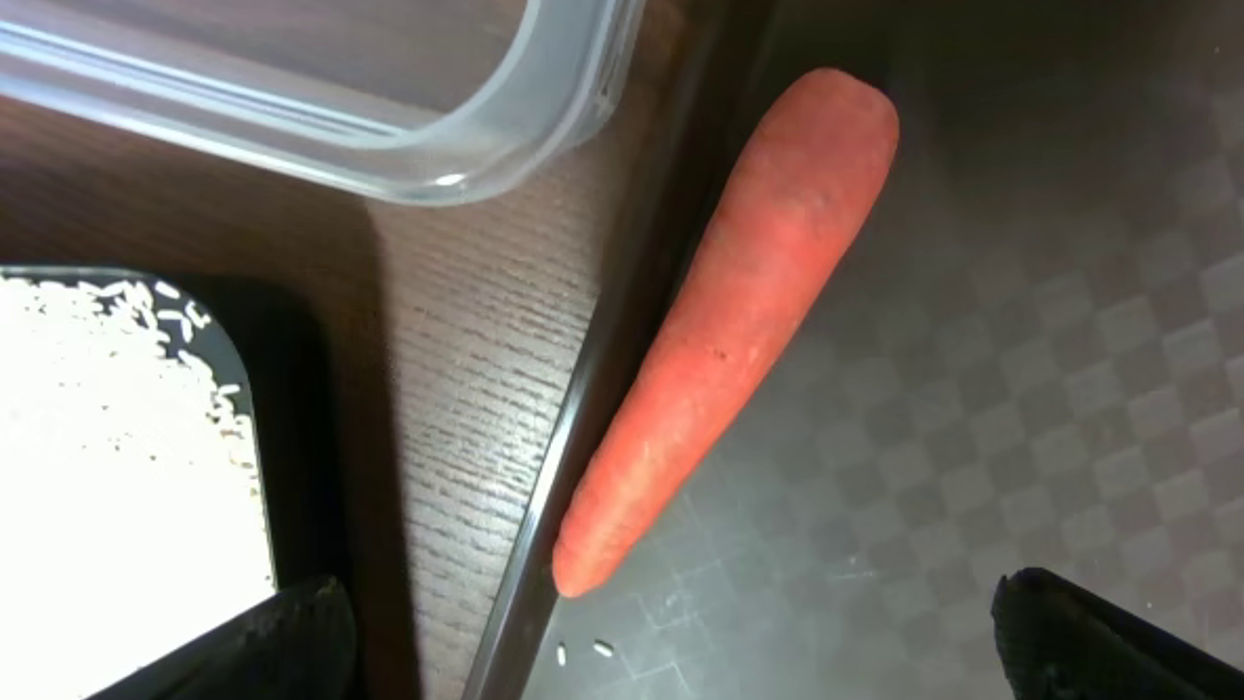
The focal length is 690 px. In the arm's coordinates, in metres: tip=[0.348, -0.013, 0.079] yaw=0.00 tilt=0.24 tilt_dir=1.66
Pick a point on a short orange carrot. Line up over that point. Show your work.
Short orange carrot: at (812, 167)
Going straight down, the gripper lands at: (678, 454)
Offset right in the image ≈ 0.026 m
Offset up in the image ≈ 0.064 m
Image right, in the arm's axes = (cos(yaw), sin(yaw)) = (cos(0.00), sin(0.00)) = (1.000, 0.000)
Image up, in the arm's axes = (-sin(yaw), cos(yaw)) = (0.000, 1.000)
Move = offset right × image right + offset up × image up = 0.026 × (1.000, 0.000) + 0.064 × (0.000, 1.000) = (0.026, 0.064) m
New position = tip + move = (0.348, -0.013) + (0.026, 0.064) = (0.374, 0.051) m
Distance to move = √(0.026² + 0.064²) = 0.069 m
Already lined up (within 0.02 m)? 0.069 ≥ 0.02, so no
